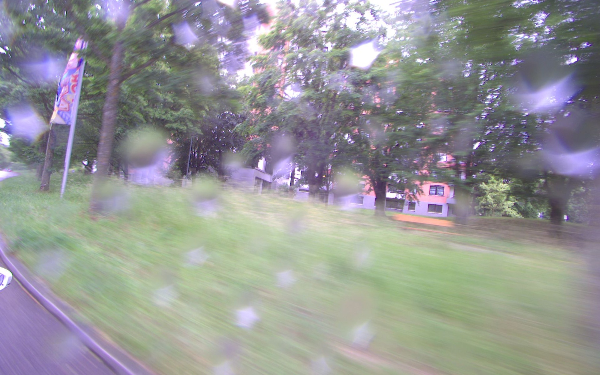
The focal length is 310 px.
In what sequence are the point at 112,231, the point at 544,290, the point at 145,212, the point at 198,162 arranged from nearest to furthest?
the point at 544,290
the point at 112,231
the point at 145,212
the point at 198,162

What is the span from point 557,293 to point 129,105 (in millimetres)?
16731

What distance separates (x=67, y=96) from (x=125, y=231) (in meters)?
7.85

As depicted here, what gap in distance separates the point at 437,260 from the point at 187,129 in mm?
20160

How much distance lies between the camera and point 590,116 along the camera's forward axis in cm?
275

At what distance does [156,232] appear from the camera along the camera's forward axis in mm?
6959

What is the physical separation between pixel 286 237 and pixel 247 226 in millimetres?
1395

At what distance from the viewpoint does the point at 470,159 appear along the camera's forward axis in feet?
58.3

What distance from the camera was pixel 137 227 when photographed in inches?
285

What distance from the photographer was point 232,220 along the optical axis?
275 inches

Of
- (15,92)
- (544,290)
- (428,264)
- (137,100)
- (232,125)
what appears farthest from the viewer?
(232,125)

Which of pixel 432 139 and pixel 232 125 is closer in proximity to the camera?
pixel 432 139

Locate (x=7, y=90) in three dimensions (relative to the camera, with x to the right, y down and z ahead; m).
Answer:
(-18.77, -6.47, 19.66)

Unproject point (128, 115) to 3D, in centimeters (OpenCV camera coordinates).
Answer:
(-921, -414, 1642)

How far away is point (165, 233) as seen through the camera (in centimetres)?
658

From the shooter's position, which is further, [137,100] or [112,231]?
[137,100]

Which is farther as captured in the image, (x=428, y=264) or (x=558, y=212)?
(x=558, y=212)

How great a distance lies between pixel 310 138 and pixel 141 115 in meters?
11.3

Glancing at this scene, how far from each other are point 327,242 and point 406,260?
1.37 metres

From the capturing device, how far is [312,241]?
570 cm

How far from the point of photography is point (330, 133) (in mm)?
18650

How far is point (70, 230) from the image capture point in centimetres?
643

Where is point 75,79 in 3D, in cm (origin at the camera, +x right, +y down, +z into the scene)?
(-849, -421, 1160)
